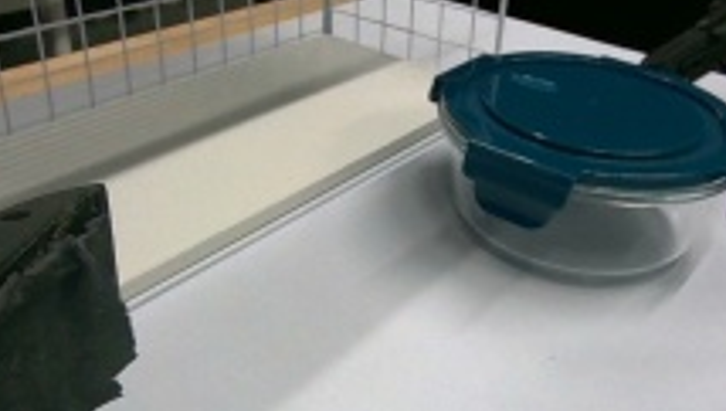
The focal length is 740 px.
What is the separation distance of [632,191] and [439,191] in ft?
0.407

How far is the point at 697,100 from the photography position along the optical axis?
371 millimetres

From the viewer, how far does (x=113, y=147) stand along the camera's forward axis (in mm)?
406

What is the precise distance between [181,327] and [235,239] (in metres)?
0.059

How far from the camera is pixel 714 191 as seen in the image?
31.5 centimetres

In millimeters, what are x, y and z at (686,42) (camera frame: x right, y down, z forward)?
(184, -92, 405)

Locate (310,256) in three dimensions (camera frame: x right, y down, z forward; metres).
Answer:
(-0.024, 0.024, 0.353)

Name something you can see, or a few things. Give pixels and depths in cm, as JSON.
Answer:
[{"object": "container", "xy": [591, 168], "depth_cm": 31.2}]

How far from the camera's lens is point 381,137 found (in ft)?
1.413

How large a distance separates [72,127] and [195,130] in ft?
0.221

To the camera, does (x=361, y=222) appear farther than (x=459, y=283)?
Yes

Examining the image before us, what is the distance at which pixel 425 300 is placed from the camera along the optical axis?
32.7cm

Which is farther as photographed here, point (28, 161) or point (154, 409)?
point (28, 161)

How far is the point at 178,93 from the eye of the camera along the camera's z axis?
47.0 centimetres

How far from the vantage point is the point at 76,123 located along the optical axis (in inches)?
16.95

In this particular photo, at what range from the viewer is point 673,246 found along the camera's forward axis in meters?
0.370

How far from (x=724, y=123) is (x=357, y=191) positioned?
0.629 feet

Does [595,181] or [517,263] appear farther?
[517,263]
